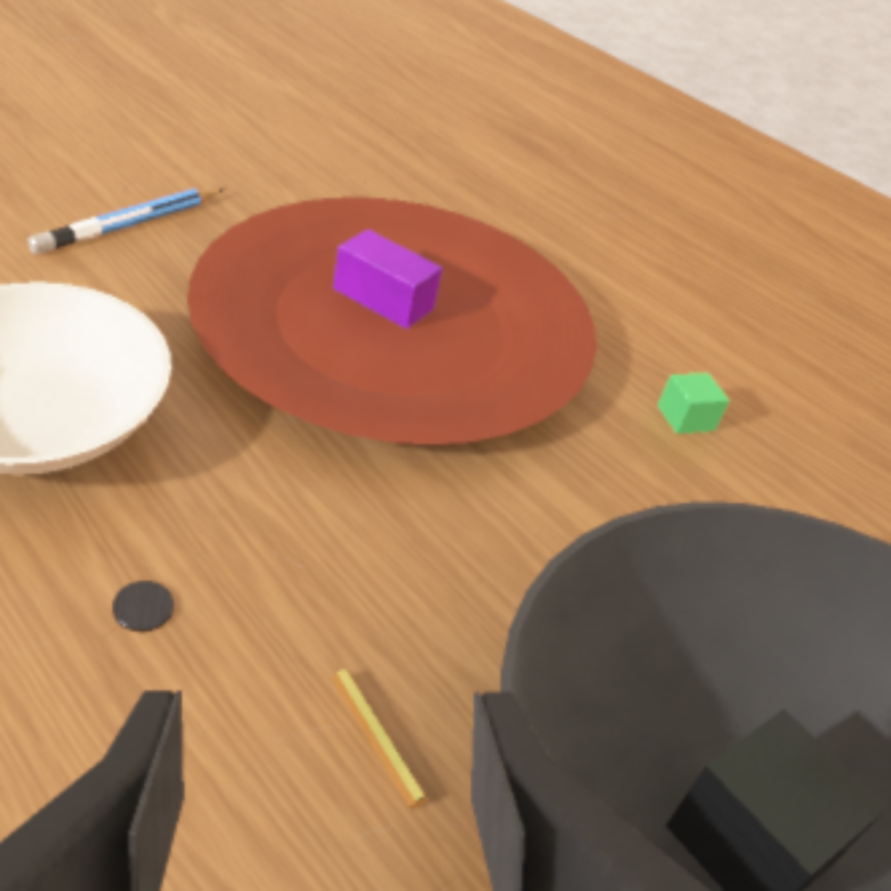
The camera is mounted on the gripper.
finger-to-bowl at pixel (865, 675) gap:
0.251m
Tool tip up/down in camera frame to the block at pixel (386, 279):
Up
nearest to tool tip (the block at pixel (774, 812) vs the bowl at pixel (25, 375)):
The block
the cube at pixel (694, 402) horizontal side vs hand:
Right
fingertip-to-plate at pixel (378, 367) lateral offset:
Right by 0.022m
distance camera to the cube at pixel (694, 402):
0.439m
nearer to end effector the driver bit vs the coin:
The driver bit
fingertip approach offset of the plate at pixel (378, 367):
0.309m
